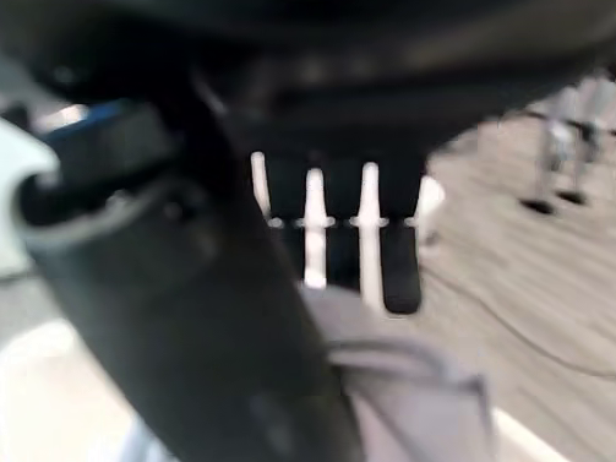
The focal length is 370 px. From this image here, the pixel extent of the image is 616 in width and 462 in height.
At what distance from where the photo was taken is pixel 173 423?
0.241 ft

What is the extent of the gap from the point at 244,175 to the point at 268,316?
1.10 inches

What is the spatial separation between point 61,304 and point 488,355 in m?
1.071

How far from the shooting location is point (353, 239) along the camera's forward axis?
10.9 centimetres

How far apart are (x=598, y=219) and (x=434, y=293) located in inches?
35.48

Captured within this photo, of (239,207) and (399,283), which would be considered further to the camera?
(399,283)

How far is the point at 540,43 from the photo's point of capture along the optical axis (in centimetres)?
5.0

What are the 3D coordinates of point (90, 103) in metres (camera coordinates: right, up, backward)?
(-0.032, 0.019, -0.058)

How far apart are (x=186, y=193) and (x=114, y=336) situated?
2.8 cm

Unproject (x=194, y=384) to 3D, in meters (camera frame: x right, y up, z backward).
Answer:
(-0.021, -0.029, -0.071)

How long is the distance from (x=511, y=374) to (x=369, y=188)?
1002 millimetres

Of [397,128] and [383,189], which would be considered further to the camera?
[383,189]

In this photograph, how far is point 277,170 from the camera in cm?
9.9

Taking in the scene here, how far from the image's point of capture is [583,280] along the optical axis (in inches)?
45.64

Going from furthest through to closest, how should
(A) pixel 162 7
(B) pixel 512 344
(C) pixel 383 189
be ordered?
(B) pixel 512 344 → (C) pixel 383 189 → (A) pixel 162 7

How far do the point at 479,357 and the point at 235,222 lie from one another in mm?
1048

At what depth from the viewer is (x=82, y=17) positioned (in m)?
0.051

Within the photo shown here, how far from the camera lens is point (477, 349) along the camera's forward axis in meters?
0.965

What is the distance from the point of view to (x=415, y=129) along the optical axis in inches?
2.46

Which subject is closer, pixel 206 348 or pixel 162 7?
pixel 162 7

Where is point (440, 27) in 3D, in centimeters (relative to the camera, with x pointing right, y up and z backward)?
(1.8, 2.8, -4.9)

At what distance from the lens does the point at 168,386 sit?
0.071m

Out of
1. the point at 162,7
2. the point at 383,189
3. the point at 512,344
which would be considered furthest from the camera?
the point at 512,344
